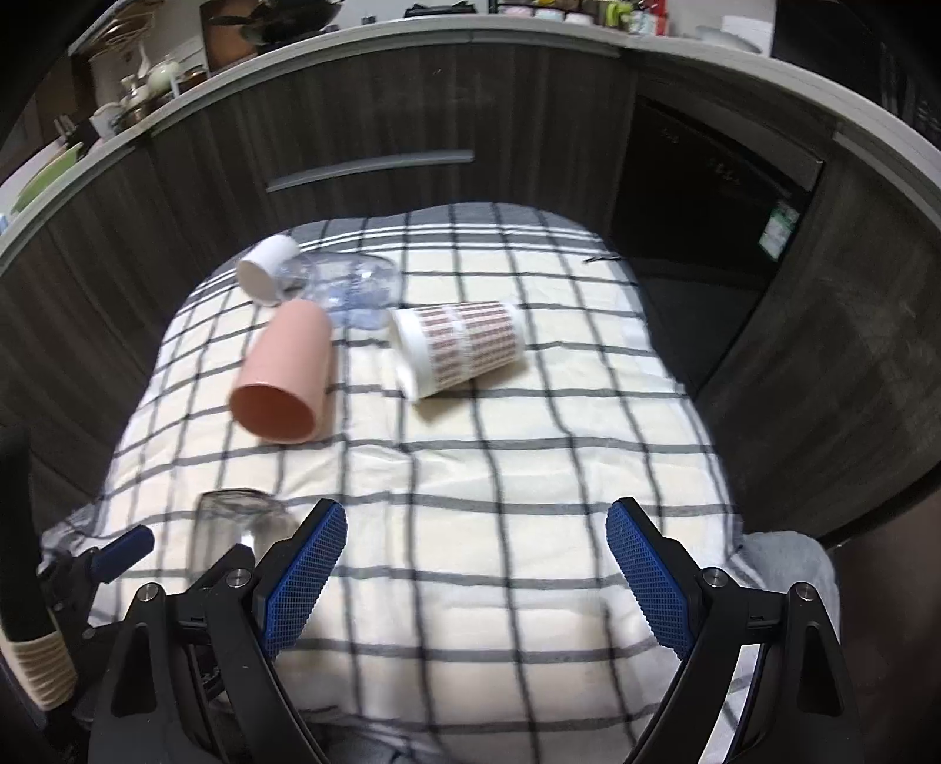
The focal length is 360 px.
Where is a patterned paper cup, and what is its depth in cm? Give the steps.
Position in the image: (462, 347)
Endpoints: (453, 304), (462, 382)
Size in pixels = √((462 - 453)² + (382 - 304)²) = 79 px
Actual size ≈ 5.7 cm
Depth = focal length × actual size / size in pixels = 360 × 5.7 / 79 = 26.0 cm
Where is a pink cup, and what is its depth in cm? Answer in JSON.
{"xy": [286, 377], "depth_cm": 21.9}
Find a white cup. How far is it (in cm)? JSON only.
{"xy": [268, 271], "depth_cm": 31.7}
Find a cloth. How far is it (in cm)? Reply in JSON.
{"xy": [530, 471], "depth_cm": 24.8}
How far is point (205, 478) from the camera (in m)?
0.241
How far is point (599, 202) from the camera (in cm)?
89.9
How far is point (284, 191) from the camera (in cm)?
79.8
